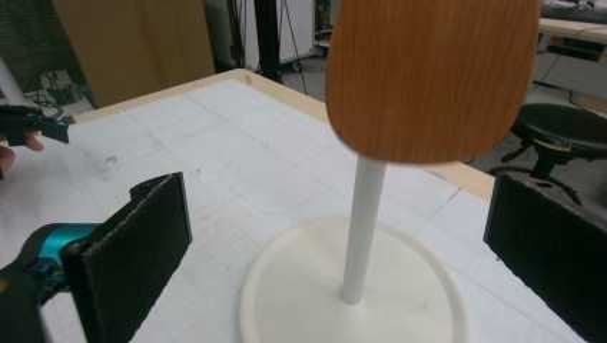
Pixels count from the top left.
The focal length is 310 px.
Between the pole at (361, 229) and the blade at (430, 79), which is nearer the lens?
the blade
Between point (110, 157) and point (362, 133), which is nearer the lens?
point (362, 133)
Between point (315, 55) and point (163, 105), which is nearer the lens?
point (163, 105)
Between point (78, 83) and point (331, 139), which is nearer the lens?
point (331, 139)
Give me the depth of point (120, 135).
573 millimetres
How much distance lies between point (331, 139) and the pole at (361, 229), point to point?
329 millimetres
